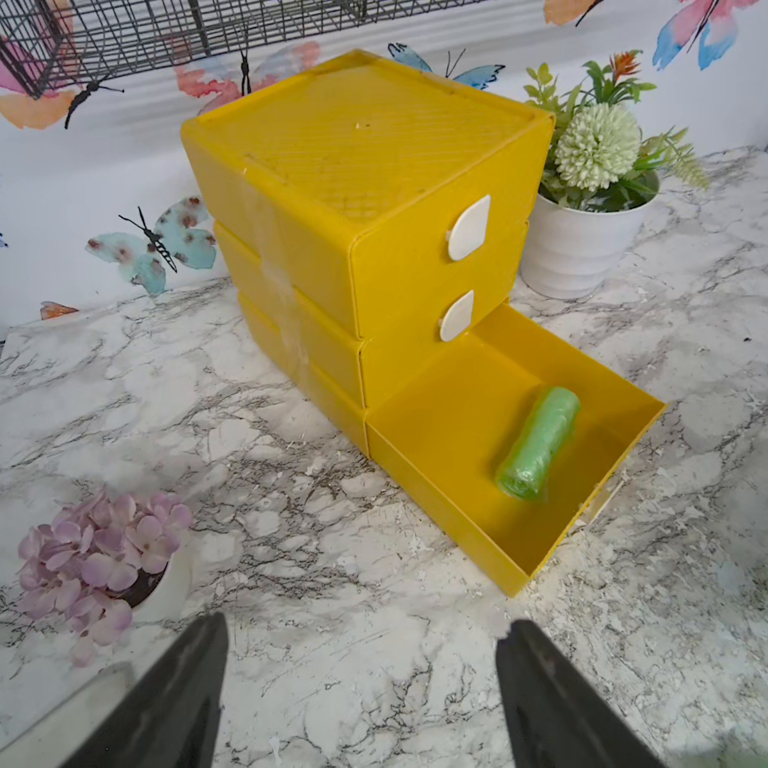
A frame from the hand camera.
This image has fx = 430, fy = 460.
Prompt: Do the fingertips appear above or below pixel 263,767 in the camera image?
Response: Above

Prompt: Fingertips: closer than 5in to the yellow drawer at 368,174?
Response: No

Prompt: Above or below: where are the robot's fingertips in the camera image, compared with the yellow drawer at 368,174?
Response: Below

